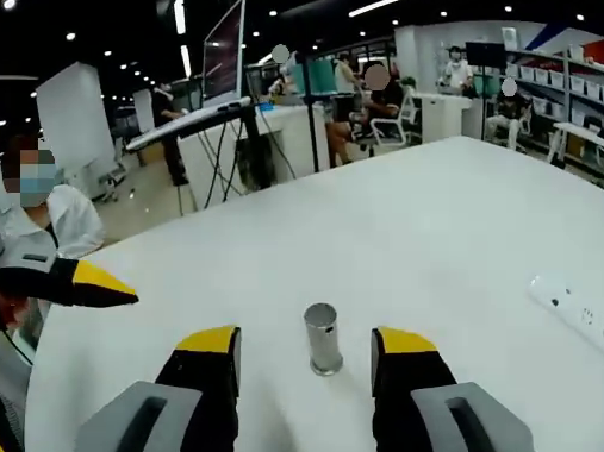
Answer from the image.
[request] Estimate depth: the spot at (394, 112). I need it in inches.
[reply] Approx. 75.2 inches
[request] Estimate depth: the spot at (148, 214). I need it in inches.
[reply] Approx. 91.3 inches
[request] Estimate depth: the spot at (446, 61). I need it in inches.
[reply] Approx. 146.8 inches
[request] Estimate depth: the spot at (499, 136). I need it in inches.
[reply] Approx. 110.7 inches
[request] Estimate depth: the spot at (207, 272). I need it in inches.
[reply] Approx. 11.2 inches
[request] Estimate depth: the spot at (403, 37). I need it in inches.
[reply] Approx. 162.2 inches
